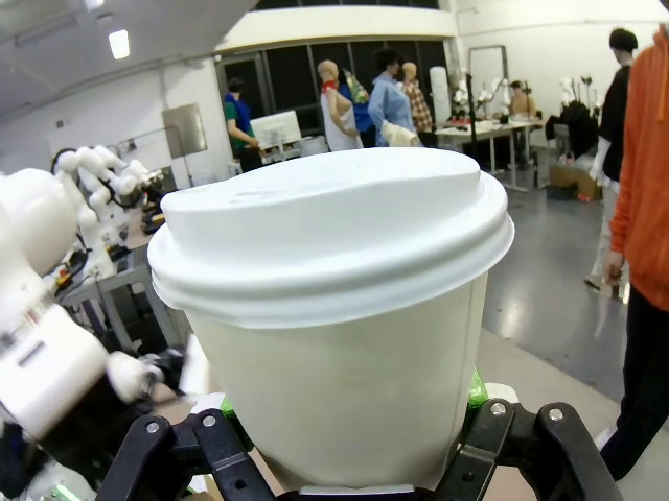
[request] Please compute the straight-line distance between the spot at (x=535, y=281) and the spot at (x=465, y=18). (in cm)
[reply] 670.8cm
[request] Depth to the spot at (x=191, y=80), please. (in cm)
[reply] 554.2cm
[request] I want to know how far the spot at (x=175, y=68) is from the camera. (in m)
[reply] 5.336m
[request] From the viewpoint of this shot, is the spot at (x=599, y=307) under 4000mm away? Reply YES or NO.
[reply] YES
